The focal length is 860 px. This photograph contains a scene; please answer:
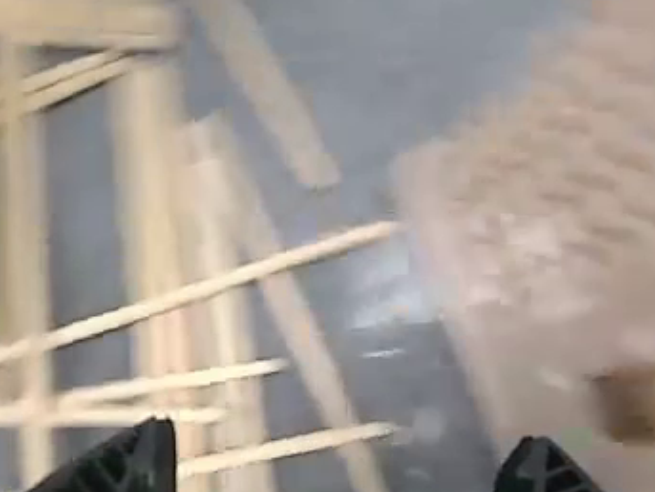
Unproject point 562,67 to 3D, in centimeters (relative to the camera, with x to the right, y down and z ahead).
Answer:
(6.3, -4.8, 24.4)

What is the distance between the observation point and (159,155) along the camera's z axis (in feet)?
1.03

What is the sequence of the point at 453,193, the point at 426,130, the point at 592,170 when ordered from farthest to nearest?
the point at 426,130 → the point at 453,193 → the point at 592,170

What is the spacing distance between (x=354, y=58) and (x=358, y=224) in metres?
0.07

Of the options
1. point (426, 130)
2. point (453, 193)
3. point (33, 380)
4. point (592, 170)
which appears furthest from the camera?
point (426, 130)

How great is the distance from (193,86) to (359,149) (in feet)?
0.23

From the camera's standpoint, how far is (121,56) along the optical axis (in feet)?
1.05

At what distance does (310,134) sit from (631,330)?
0.14 meters

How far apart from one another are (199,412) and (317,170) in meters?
0.10

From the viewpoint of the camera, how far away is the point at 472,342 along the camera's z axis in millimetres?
324

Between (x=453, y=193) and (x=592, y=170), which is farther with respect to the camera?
(x=453, y=193)

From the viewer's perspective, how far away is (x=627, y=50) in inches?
8.70

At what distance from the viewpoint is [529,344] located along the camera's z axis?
292 millimetres

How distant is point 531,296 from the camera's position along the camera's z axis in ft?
0.93

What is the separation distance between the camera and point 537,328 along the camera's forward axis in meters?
0.29

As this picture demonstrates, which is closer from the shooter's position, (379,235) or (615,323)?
(615,323)

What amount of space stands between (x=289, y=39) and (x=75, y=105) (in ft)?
0.29

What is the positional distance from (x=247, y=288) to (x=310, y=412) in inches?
1.97

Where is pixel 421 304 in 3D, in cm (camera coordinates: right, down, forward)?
(3.5, 2.2, 33.1)

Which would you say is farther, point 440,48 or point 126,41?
point 440,48

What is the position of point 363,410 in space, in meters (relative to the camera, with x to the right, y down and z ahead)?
(0.013, 0.060, 0.312)

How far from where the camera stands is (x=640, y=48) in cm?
21.7

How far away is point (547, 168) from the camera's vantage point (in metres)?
0.26
